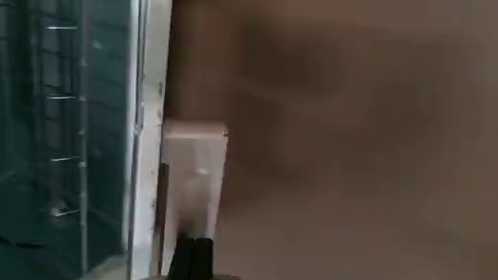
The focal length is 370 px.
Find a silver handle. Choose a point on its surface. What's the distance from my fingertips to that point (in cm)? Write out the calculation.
Where the fingertips would meet: at (195, 254), depth ≈ 15.6 cm
Silver handle: at (195, 172), depth ≈ 15.2 cm
Ahead = object depth - fingertip depth = 15.2 - 15.6 = -0.4 cm
Right of the fingertips ≈ 0.0 cm
Down from the fingertips ≈ -3.5 cm
Distance = √(ahead² + right² + down²) = √((-0.4)² + 0.0² + (-3.5)²) = 3.5 cm
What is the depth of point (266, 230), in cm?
27.8
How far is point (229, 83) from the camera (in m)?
0.263
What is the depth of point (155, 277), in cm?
11.9
